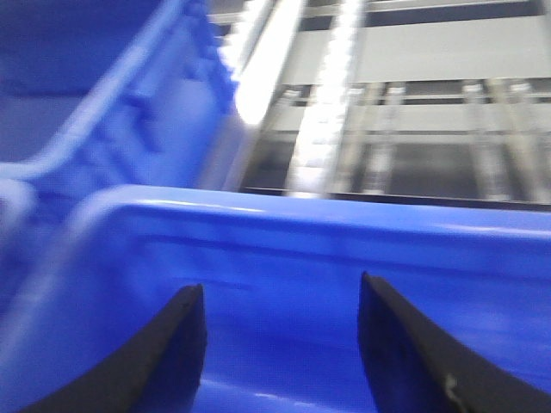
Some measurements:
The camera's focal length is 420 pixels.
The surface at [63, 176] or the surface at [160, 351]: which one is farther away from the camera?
surface at [63, 176]
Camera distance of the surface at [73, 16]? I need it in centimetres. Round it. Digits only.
54
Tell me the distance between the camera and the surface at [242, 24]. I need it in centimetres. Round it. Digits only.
72
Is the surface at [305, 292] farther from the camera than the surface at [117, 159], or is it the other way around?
surface at [117, 159]
